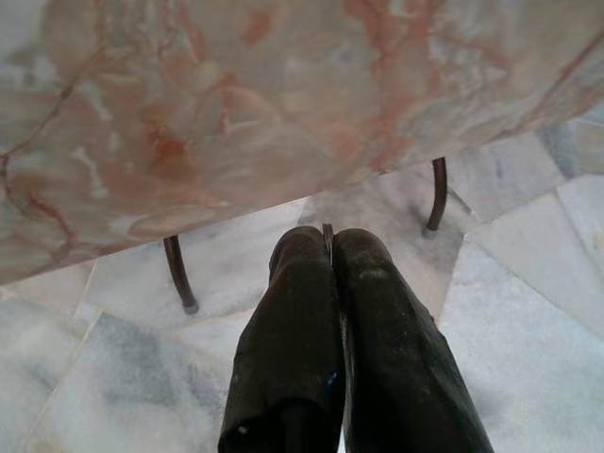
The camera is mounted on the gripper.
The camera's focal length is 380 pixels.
camera depth of the surface at 569,145 - 855 millimetres.
estimated depth of the surface at 76,58 - 210 millimetres.
the surface at 386,104 depth (from camera) - 353 millimetres.
viewer distance to the surface at 473,93 - 390 millimetres.
distance the surface at 473,93 to the surface at 122,382 - 673 millimetres.
